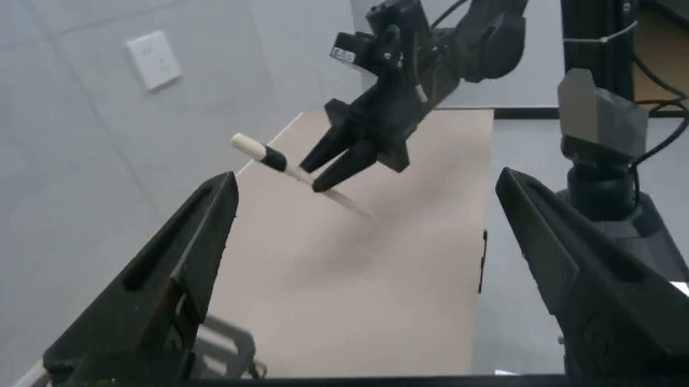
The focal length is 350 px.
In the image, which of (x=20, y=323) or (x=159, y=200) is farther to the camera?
(x=159, y=200)

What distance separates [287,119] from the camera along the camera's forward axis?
3.695ft

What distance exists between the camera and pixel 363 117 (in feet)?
1.399

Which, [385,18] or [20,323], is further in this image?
[20,323]

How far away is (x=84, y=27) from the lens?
0.548m

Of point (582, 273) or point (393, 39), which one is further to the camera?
point (393, 39)

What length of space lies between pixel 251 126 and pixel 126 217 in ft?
1.365

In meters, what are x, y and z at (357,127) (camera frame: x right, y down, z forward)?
(0.020, -0.088, 0.433)

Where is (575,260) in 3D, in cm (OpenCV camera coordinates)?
(5.8, 1.5, 8.6)

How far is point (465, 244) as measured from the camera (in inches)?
22.85

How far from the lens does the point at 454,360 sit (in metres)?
0.424

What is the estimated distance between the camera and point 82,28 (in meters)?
0.545

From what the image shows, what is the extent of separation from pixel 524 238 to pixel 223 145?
0.843m

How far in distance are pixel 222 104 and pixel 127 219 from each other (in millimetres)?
350

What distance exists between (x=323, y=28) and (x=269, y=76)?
41.2 centimetres

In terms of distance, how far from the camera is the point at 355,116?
430 millimetres

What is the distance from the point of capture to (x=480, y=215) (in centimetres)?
63.5
